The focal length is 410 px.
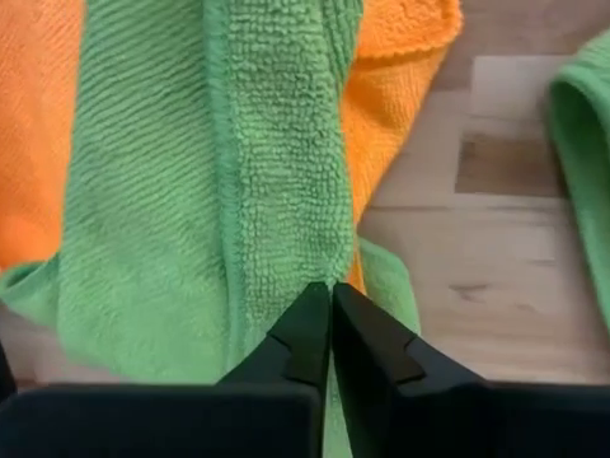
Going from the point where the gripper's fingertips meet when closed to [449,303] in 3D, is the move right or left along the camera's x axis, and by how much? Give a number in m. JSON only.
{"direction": "right", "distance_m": 0.049}

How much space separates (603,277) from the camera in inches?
5.58

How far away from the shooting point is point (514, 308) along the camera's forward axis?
157 millimetres

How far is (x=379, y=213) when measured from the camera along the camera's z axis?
0.153 metres

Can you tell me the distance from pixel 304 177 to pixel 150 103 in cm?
4.9

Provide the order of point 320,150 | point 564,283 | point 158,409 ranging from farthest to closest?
point 564,283
point 320,150
point 158,409

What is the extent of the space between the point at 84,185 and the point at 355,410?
0.105 m

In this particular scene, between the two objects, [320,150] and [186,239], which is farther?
[186,239]

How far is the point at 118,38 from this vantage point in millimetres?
109

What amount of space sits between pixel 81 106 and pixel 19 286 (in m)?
0.079

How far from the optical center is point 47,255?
0.163 metres

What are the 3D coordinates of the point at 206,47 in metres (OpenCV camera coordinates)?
(-0.026, -0.047, 0.106)

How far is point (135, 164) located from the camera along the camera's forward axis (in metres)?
0.122

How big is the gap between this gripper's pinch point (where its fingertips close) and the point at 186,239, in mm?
53

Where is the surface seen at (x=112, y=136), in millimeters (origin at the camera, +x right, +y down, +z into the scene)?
(-57, -27, 119)

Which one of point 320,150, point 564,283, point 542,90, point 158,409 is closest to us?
point 158,409

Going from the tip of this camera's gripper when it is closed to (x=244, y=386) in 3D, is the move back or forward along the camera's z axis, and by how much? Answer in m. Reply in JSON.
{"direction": "back", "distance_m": 0.074}

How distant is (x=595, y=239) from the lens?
13.7cm

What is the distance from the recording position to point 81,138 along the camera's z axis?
121mm

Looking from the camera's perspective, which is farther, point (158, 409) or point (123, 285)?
point (123, 285)

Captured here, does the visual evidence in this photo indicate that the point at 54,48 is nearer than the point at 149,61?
No

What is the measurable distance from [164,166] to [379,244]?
0.082m

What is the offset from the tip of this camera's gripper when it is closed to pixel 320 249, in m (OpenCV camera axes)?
(-0.003, -0.014, 0.001)

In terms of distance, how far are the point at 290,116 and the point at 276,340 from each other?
59 mm

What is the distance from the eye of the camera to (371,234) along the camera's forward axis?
0.157m

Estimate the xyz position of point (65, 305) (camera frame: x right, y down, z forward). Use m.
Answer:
(-0.086, 0.028, 0.144)

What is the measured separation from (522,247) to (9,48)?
196 millimetres
